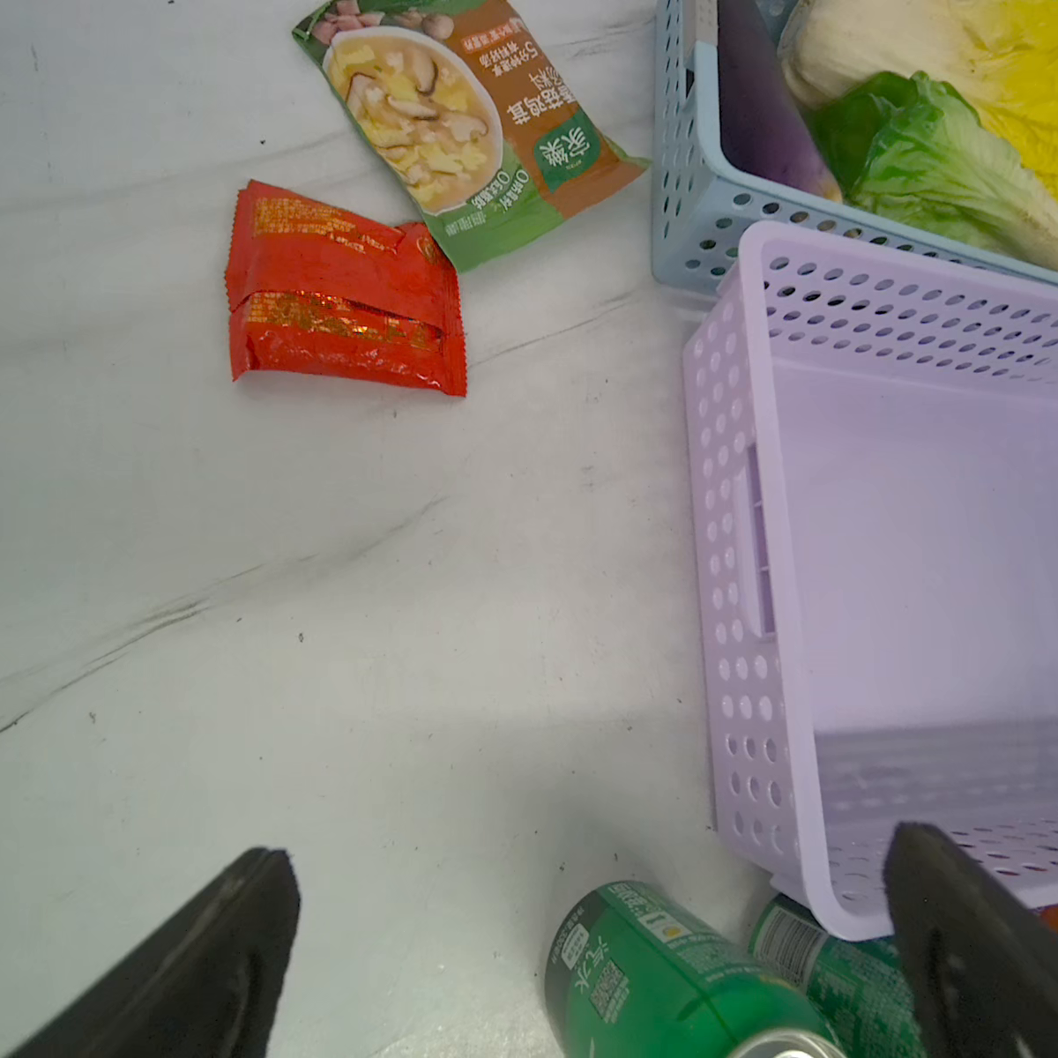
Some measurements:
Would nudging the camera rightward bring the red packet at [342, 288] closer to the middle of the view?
No

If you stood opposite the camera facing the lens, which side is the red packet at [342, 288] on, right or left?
Right

